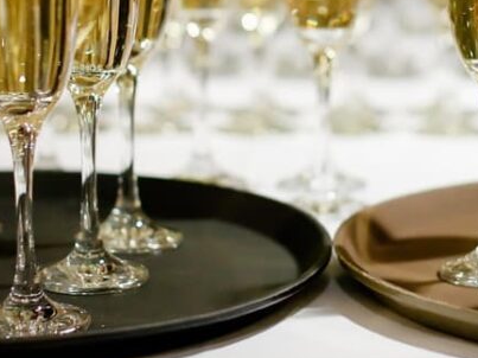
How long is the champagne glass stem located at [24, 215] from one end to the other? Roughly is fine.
About 3 inches
